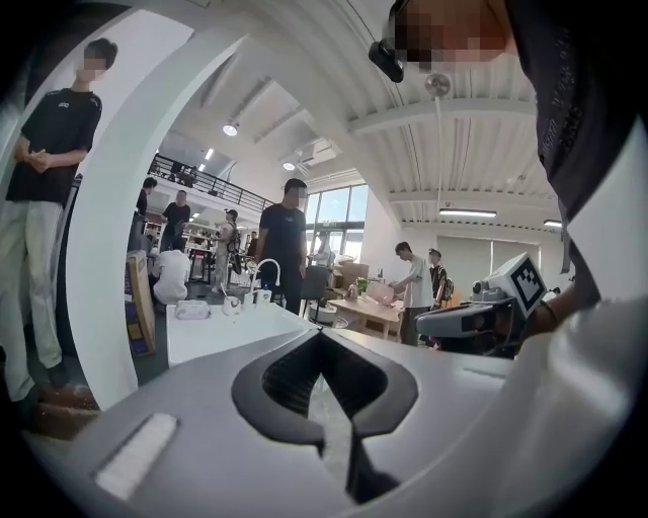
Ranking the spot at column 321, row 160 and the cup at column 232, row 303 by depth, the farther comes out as the spot at column 321, row 160.
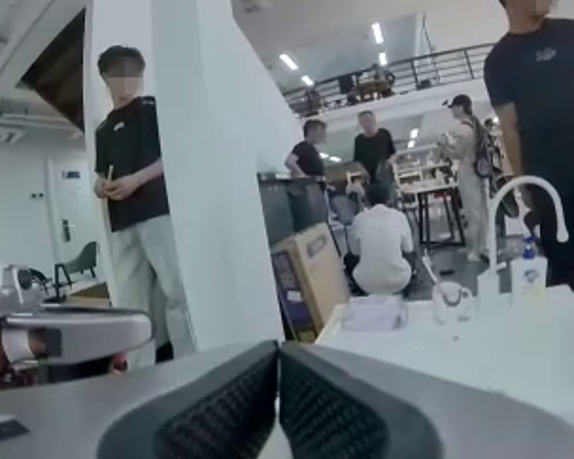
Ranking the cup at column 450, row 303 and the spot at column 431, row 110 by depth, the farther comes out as the spot at column 431, row 110.
